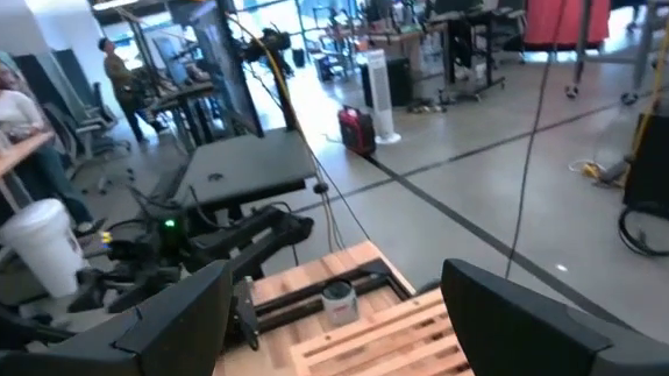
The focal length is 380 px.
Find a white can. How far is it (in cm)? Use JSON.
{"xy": [337, 293], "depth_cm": 63.2}
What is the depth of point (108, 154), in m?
5.10
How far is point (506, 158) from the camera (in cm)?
308.7
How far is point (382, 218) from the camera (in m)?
2.70
